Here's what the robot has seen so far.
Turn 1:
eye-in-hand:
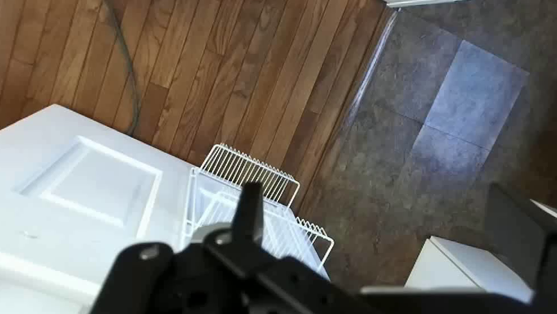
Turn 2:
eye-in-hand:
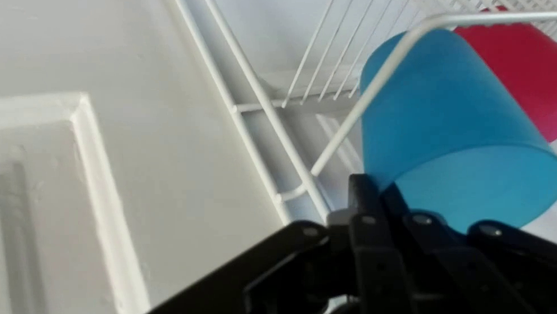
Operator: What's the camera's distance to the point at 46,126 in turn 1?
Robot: About 1059 mm.
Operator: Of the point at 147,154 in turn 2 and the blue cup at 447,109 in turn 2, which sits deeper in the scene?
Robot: The point at 147,154 in turn 2.
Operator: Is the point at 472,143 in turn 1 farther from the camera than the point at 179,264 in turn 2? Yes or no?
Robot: Yes.
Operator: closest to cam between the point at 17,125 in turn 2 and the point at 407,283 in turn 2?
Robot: The point at 407,283 in turn 2.
